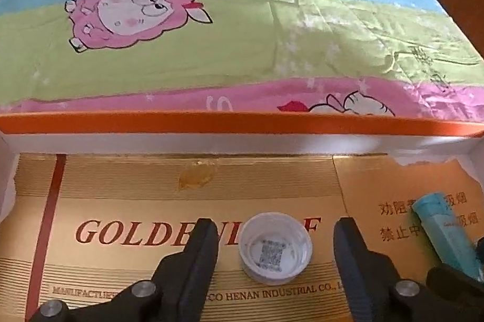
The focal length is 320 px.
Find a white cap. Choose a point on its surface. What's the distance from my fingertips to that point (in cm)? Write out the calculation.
Where the fingertips would meet: pixel (277, 227), depth ≈ 13.1 cm
White cap: pixel (276, 247), depth ≈ 13.1 cm
Ahead = object depth - fingertip depth = 13.1 - 13.1 = 0.0 cm
Right of the fingertips ≈ -0.1 cm
Down from the fingertips ≈ 0.9 cm
Straight-line distance = √(ahead² + right² + down²) = √(0.0² + (-0.1)² + 0.9²) = 0.9 cm
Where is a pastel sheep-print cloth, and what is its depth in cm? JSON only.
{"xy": [154, 26], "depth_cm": 22.1}
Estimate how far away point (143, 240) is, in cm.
12.8
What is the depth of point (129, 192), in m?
0.140
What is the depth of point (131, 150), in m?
0.148
